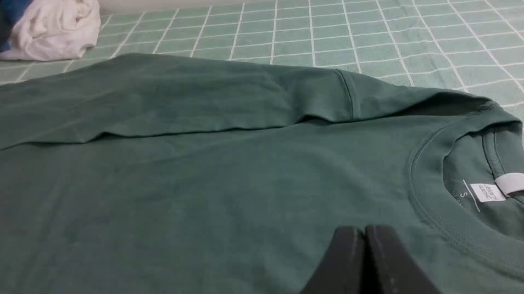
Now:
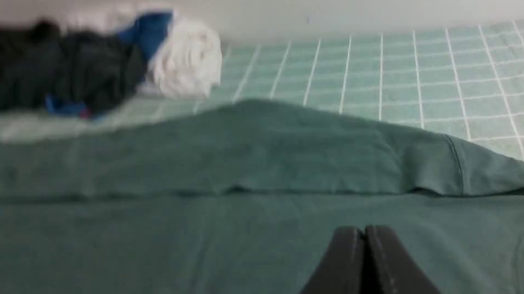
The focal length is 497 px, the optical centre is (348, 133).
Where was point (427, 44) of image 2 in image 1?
[321, 7]
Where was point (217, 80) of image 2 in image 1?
[92, 42]
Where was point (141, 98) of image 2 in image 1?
[3, 62]
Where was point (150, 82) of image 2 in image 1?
[14, 47]
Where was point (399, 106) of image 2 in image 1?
[291, 56]
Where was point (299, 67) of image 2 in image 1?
[186, 30]
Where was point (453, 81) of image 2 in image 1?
[347, 35]
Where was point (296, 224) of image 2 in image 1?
[173, 159]
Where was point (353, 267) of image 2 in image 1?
on the gripper
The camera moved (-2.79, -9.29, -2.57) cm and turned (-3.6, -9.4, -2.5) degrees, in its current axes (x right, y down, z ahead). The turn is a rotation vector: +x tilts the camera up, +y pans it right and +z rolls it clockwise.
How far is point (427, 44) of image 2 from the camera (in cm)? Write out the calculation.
Match in image 1: (321, 7)
Lens distortion: small
With the camera's turn undone = (321, 7) rotated by (3.6, 9.4, 2.5) degrees = (409, -27)
Parallax in y = -27 - 44 = -71 px
Pixels from centre = -27 - 133 = -160 px
Depth = (focal length × move down - pixels from centre × move ahead) / parallax = (497 × (-9.29) - (-160) × (-2.57)) / (-71) = (-4617.13 - 411.2) / (-71) = -5028.33 / (-71) = 70.8 cm
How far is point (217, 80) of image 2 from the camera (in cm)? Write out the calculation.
Match in image 1: (92, 42)
Lens distortion: small
With the camera's turn undone = (92, 42) rotated by (3.6, 9.4, 2.5) degrees = (190, 8)
Parallax in y = 8 - 80 = -72 px
Pixels from centre = 8 - 133 = -125 px
Depth = (focal length × move down - pixels from centre × move ahead) / parallax = (497 × (-9.29) - (-125) × (-2.57)) / (-72) = (-4617.13 - 321.25) / (-72) = -4938.38 / (-72) = 68.6 cm
